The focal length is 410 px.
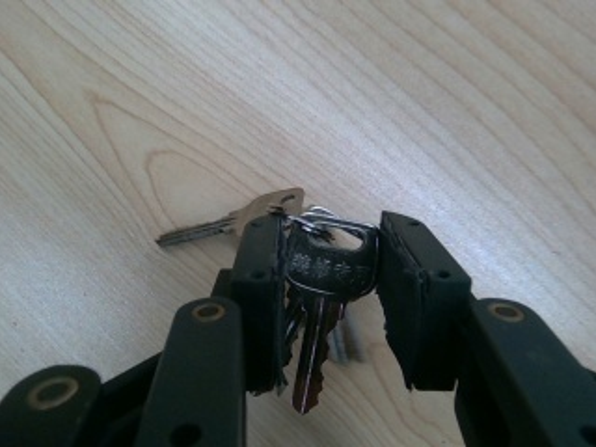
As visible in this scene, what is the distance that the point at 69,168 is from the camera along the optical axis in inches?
5.56

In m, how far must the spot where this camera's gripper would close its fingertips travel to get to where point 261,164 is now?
0.044

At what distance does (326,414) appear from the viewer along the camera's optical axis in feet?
0.443

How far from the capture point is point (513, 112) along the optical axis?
141mm

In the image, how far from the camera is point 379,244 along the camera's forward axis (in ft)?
0.325

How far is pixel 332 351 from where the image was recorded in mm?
136

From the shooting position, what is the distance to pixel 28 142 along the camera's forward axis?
0.142m

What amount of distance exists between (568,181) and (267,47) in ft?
0.377

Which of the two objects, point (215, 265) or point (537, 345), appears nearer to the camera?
point (537, 345)

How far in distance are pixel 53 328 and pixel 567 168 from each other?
185 millimetres

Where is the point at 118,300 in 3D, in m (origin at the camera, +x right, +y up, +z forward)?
(-0.062, -0.027, 0.138)

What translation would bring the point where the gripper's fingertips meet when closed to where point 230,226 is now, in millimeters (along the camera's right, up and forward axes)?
(-32, 5, 25)

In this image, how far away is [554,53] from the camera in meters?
0.142

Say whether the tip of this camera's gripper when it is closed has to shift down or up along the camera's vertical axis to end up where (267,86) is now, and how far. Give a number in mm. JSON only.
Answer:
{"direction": "up", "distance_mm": 55}

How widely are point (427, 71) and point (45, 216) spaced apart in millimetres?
143

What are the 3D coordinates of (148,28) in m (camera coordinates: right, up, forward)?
(-0.054, 0.070, 0.144)

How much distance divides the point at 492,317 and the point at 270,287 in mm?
39

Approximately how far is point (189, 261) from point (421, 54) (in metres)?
0.109

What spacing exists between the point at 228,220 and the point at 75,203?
2.14 inches

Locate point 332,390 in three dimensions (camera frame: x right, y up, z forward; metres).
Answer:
(0.012, -0.056, 0.135)

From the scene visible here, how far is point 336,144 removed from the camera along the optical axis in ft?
0.461

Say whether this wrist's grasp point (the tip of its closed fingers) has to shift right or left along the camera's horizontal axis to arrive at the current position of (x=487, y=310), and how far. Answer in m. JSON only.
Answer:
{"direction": "right", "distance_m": 0.025}

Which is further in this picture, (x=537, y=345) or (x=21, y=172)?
(x=21, y=172)

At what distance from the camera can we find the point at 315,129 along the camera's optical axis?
14.1cm
